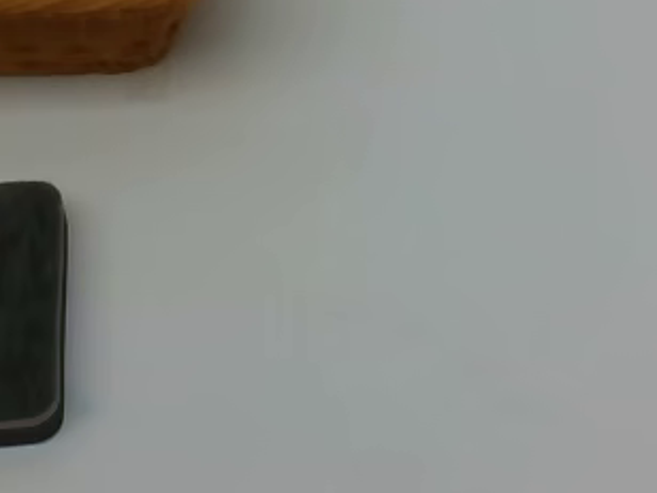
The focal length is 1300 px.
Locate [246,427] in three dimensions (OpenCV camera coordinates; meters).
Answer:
(-0.028, 0.061, 0.438)

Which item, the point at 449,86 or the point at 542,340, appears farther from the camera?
the point at 449,86

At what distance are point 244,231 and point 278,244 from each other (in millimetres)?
15

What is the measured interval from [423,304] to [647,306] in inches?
3.08

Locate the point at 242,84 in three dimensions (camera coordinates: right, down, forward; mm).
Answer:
(-36, -69, 547)

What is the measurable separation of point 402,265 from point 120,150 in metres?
0.12

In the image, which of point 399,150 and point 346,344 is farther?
point 399,150

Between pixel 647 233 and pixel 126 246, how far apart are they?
194mm

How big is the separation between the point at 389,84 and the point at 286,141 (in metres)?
0.06

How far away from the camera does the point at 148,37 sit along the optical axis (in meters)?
0.52

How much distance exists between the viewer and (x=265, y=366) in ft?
1.49

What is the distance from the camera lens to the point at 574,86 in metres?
0.55

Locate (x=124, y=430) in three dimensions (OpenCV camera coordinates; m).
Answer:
(-0.068, 0.062, 0.435)

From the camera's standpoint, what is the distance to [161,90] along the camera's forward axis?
0.54 meters

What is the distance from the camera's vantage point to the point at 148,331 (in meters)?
0.46

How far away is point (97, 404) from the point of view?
17.35 inches

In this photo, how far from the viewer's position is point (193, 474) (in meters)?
0.42

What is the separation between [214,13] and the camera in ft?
1.89

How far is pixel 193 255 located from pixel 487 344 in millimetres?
112

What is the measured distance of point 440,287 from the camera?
0.48 m

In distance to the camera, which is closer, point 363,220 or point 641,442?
point 641,442
